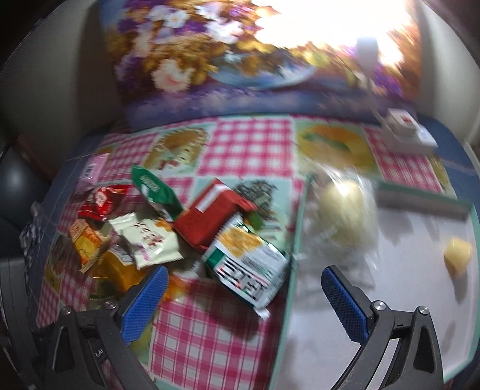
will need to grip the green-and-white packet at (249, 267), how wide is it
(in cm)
6.8 cm

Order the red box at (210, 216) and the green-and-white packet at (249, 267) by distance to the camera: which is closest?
The green-and-white packet

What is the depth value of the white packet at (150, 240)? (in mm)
158 mm

